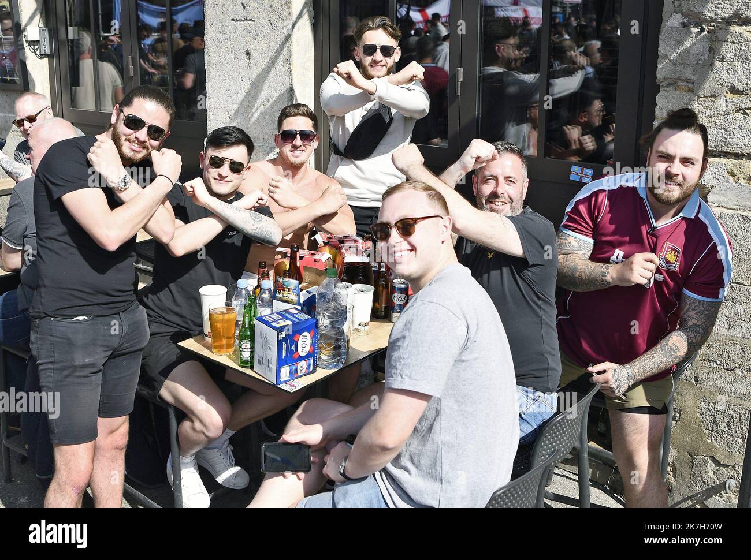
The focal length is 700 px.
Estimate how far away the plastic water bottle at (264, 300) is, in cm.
318.4
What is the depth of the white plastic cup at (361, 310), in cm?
333.6
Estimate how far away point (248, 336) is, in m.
2.971
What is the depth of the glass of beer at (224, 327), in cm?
306.8
